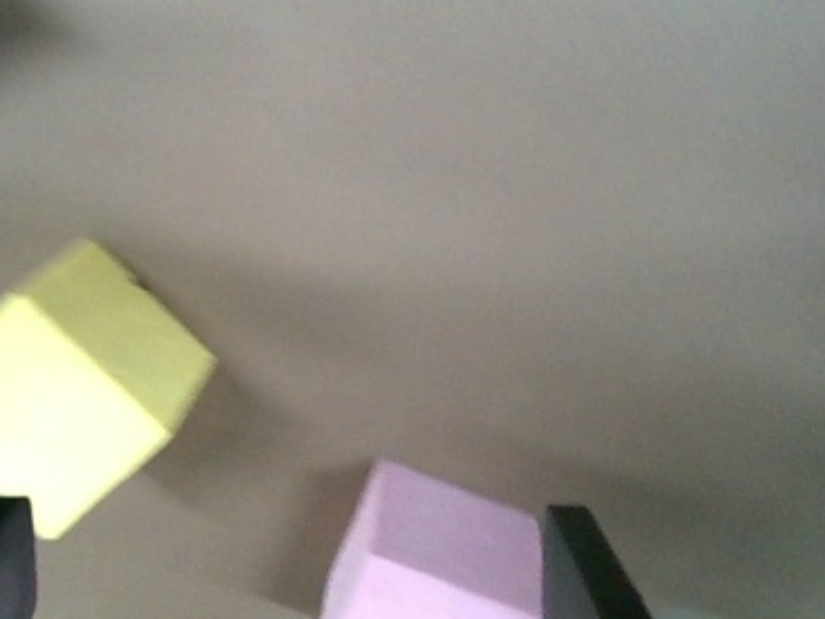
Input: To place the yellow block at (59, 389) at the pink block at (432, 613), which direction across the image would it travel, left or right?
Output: right
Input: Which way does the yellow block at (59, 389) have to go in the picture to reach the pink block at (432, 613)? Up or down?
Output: down
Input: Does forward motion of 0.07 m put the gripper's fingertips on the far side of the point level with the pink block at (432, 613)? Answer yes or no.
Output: no
